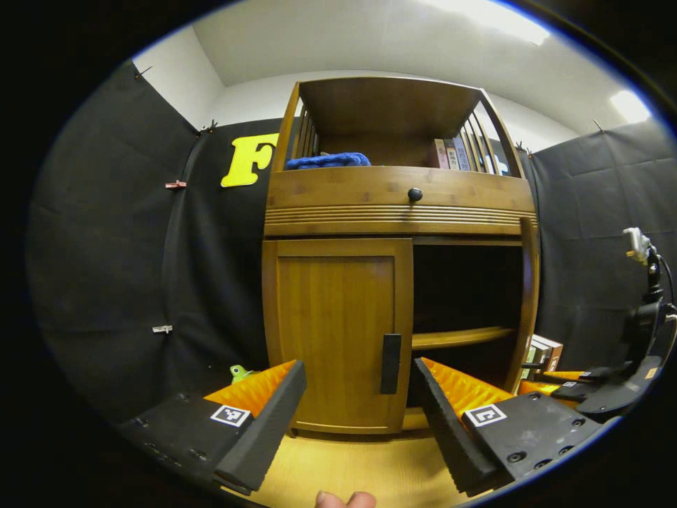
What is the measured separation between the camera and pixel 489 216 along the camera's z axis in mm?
366

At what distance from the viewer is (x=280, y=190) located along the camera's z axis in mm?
434

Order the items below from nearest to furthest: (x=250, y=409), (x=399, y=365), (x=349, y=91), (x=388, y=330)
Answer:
(x=250, y=409) < (x=399, y=365) < (x=388, y=330) < (x=349, y=91)

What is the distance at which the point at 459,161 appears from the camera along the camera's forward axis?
61.4 cm

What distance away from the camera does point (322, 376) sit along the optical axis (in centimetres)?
39.5

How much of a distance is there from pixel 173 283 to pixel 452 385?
1105 mm

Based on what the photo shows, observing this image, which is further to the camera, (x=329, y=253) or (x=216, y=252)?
(x=216, y=252)

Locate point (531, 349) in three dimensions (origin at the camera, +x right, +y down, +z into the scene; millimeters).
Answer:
(529, 304, 399)

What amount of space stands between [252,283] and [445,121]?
3.503 ft

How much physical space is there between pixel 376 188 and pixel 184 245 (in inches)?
36.10

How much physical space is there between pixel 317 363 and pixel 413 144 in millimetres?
942

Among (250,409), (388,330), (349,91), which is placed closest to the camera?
(250,409)

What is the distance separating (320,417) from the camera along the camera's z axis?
393 mm

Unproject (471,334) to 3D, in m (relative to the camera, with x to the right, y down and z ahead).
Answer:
(0.272, 0.191, 0.380)

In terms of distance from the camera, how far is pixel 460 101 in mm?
518

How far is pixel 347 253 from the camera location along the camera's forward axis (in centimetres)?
40.4

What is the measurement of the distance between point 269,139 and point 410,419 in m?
1.346

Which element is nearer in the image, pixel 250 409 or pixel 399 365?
pixel 250 409

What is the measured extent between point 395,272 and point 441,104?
0.704 metres

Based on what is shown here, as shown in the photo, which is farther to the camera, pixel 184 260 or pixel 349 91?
pixel 184 260

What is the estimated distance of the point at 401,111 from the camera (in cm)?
64.5

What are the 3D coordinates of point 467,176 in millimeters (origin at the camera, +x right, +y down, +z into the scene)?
(264, -185, 386)

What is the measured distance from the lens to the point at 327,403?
1.284 feet
